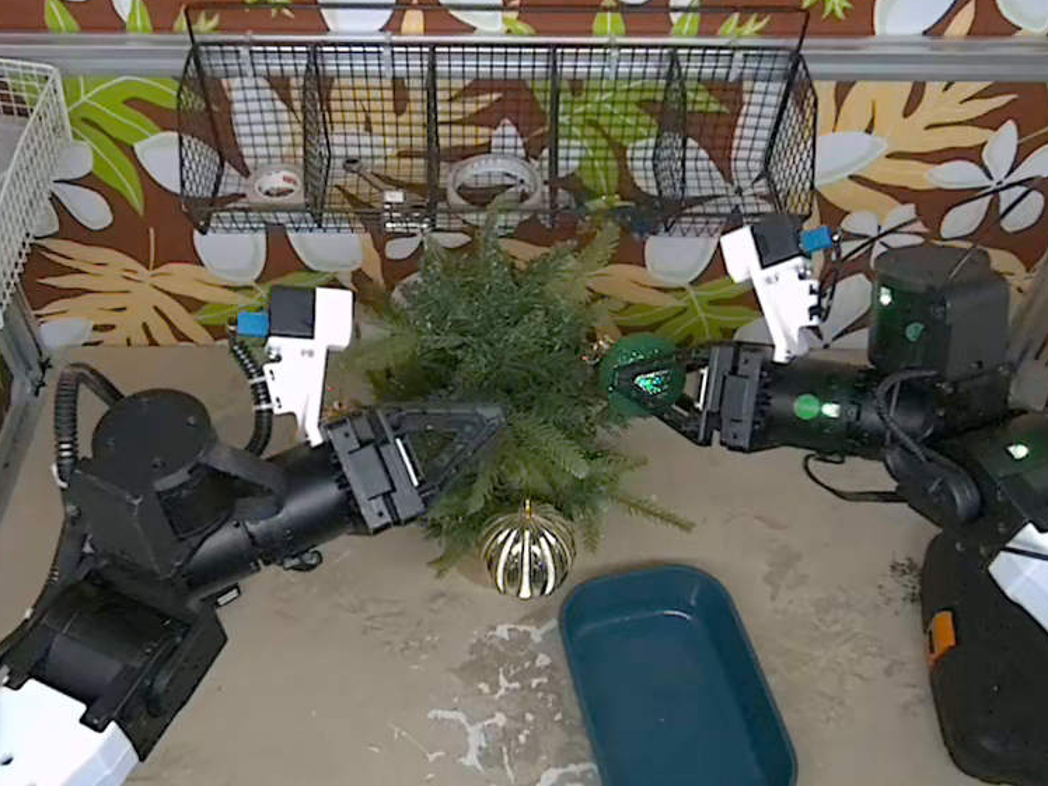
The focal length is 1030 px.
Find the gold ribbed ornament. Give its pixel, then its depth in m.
(527, 554), 0.754 m
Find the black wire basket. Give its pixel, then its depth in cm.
(439, 116), 99.0 cm
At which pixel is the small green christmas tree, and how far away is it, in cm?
(492, 301), 79.4 cm
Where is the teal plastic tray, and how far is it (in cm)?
(681, 715), 94.7 cm
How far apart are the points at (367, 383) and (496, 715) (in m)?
0.328
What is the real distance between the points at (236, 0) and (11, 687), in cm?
68.1
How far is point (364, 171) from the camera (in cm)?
100.8
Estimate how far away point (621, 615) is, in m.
1.002
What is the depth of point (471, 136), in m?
1.004
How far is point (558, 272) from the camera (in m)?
0.808
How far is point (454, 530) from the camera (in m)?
0.819
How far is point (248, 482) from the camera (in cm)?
48.5
